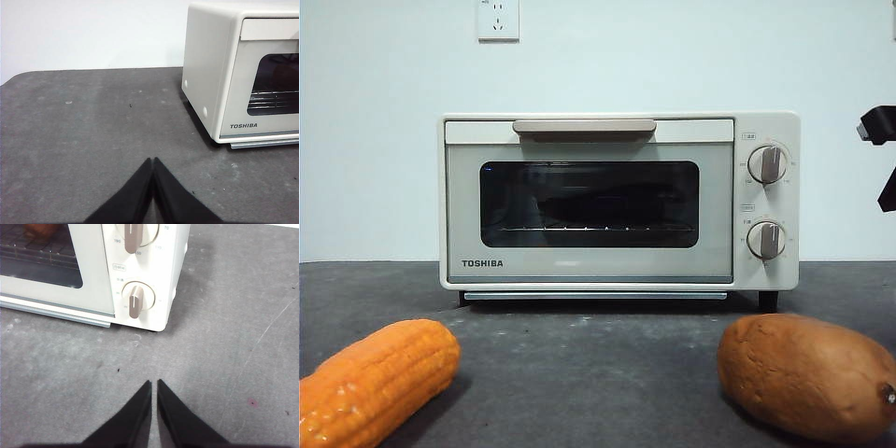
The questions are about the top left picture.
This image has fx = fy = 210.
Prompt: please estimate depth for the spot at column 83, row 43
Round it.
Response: roughly 70 cm

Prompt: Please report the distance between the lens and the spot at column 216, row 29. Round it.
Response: roughly 29 cm

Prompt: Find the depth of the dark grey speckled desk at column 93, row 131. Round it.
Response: roughly 40 cm

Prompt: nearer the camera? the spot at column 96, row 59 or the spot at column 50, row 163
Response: the spot at column 50, row 163

